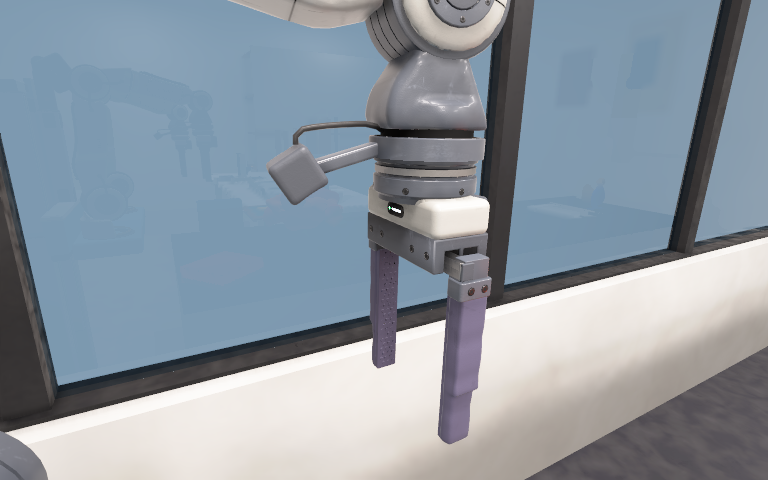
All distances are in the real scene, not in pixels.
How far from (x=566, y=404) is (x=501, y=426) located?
31.8cm

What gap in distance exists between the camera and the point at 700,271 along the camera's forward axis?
5.576 ft

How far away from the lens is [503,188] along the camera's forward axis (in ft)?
3.718

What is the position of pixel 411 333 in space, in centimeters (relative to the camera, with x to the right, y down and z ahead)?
(7.1, 24.0, 104.3)

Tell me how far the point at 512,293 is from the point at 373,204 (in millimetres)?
1108

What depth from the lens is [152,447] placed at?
76.4cm

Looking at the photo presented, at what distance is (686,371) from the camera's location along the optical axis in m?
1.885

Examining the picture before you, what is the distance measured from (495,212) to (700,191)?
113.4cm

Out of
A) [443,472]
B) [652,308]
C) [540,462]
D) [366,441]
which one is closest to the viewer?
[366,441]

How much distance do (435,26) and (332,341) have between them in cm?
86.7

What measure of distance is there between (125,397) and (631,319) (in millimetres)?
1603

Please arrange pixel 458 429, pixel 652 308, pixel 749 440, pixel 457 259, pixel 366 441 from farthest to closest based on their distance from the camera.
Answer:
pixel 652 308 > pixel 366 441 > pixel 749 440 > pixel 458 429 > pixel 457 259

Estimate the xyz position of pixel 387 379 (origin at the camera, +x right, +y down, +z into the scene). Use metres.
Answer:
(0.009, 0.346, 1.006)

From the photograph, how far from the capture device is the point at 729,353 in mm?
2095

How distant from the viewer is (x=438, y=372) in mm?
1088

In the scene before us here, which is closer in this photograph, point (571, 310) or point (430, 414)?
point (430, 414)

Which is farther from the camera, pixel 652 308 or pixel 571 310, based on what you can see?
pixel 652 308

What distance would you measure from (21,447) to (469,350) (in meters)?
0.292

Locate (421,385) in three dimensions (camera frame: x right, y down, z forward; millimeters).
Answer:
(99, 383, 1069)

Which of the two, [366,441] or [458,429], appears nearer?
[458,429]

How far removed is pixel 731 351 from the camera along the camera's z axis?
6.894ft

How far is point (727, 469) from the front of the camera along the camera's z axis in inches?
27.69

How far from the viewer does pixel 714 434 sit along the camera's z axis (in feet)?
2.573
